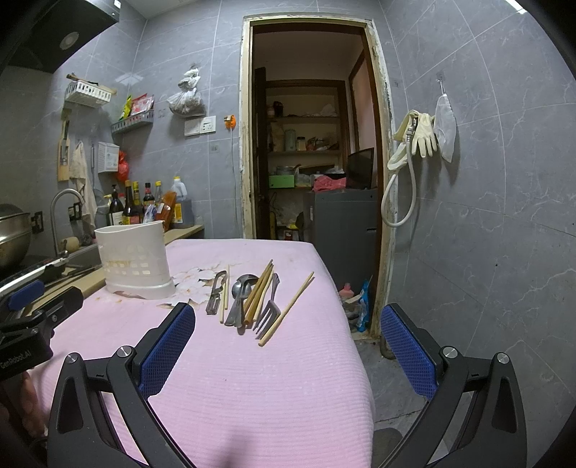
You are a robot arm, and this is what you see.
Operator: Range to point (436, 211)?
Robot: 0.770 meters.
Operator: Relative to the camera, is the peeler @ (215, 292) farther off than the fork @ (268, 310)?
Robot: Yes.
Operator: Depth estimate for the doorway @ (313, 143), please.
Robot: 2.159 meters.
Operator: Is the distance from the camera to point (228, 318) smaller than the distance from the camera to point (201, 197)?
Robot: Yes.
Operator: Measured from the camera, is point (373, 384) farther than point (370, 273)?
Robot: No.
Operator: Tell me if point (113, 207) is beyond 2 meters from the camera.
Robot: No.
